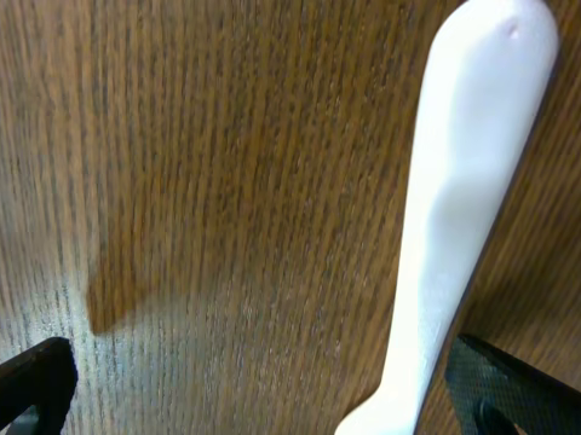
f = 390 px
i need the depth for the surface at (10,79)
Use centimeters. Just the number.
7.5

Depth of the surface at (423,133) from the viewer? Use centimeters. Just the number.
7.8

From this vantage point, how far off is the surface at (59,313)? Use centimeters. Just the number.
9.7

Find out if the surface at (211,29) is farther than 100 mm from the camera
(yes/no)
no

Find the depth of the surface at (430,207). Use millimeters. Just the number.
83

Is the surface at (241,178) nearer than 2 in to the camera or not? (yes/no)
no

